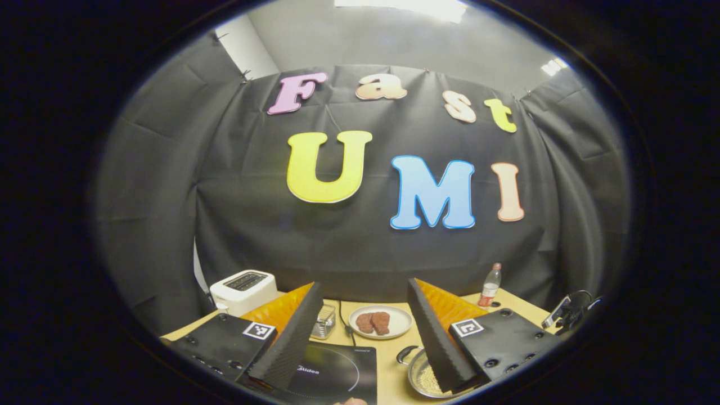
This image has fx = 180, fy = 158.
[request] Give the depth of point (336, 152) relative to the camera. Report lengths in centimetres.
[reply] 72.5 centimetres.
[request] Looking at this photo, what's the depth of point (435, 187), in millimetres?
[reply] 695 millimetres.
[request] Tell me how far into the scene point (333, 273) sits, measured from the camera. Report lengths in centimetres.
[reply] 66.4 centimetres.
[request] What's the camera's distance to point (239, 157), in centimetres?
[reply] 70.5 centimetres.
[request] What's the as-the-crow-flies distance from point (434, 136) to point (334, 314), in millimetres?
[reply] 908 millimetres.
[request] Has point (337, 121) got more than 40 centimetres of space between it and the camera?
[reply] Yep.
